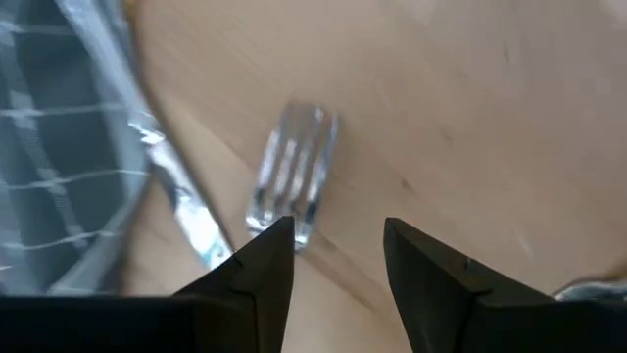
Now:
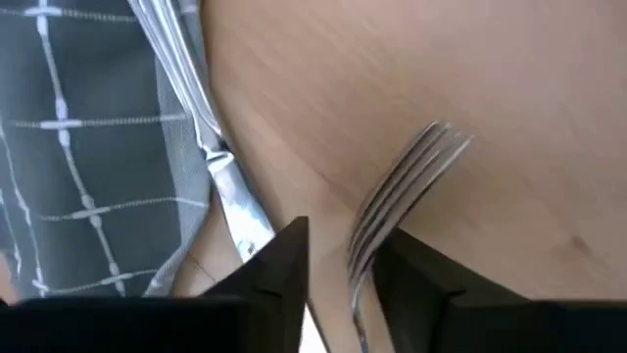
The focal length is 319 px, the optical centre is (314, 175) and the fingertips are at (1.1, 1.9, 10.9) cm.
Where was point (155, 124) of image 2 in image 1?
[96, 112]
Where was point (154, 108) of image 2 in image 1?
[93, 100]
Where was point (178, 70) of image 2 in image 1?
[114, 71]
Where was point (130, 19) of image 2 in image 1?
[68, 29]
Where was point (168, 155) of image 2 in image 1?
[108, 136]
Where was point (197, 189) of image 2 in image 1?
[136, 162]
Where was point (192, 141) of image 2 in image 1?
[128, 125]
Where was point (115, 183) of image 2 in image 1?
[69, 159]
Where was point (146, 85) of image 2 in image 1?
[85, 82]
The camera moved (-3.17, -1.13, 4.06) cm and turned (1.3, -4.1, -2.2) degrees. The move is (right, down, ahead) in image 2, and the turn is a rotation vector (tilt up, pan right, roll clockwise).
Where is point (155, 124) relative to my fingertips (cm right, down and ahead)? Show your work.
In image 1: (96, 112)
Lens distortion: small
With the camera's turn undone = (96, 112) rotated by (-1.3, 4.1, 2.2) degrees = (131, 115)
Disparity in x = 131 - 155 = -24 px
Pixels from centre = 131 - 314 = -183 px
Depth = (focal length * move right - pixels from centre * move ahead) / disparity = (319 * (-3.17) - (-183) * 4.06) / (-24) = (-1011.23 - (-742.98)) / (-24) = -268.25 / (-24) = 11.2 cm
Right of the camera = (x - centre x) * depth / focal length = (155 - 314) * 11.2 / 319 = -5.6 cm
Down from the camera = (y - centre y) * depth / focal length = (124 - 175) * 11.2 / 319 = -1.8 cm
From the fingertips = (right, down, depth) - fingertips = (-5.6, -1.8, 11.2) - (1.1, 1.9, 10.9) = (-6.7, -3.7, 0.3) cm
Is that point where the fingertips would close? no
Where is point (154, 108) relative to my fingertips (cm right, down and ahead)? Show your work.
In image 1: (93, 100)
Lens distortion: small, but the point shifts too little to triangulate reliably
Depth by eye ~ 11.2 cm
Right of the camera = (x - centre x) * depth / focal length = (154 - 314) * 11.2 / 319 = -5.6 cm
Down from the camera = (y - centre y) * depth / focal length = (108 - 175) * 11.2 / 319 = -2.4 cm
From the fingertips = (right, down, depth) - fingertips = (-5.6, -2.4, 11.2) - (1.1, 1.9, 10.9) = (-6.7, -4.3, 0.3) cm
Is that point where the fingertips would close? no
